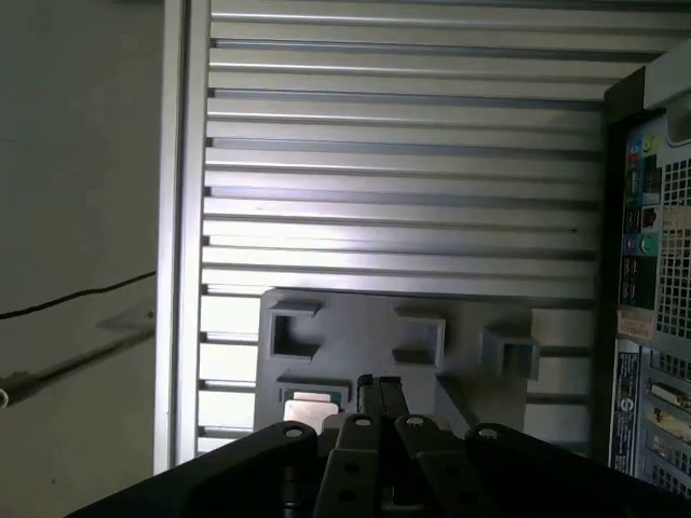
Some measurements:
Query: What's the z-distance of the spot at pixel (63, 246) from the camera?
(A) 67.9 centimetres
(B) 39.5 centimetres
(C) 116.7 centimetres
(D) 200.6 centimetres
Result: (C)
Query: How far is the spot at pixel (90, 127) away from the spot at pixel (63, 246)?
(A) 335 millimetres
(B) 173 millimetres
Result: (A)
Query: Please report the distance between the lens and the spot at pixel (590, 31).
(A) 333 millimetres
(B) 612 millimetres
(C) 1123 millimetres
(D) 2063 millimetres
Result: (A)
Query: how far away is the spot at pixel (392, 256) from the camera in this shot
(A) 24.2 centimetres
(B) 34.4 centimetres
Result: (B)
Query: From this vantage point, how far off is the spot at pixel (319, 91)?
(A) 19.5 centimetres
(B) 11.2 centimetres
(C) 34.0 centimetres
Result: (C)
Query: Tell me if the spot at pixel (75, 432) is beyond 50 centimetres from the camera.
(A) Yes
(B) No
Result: (A)
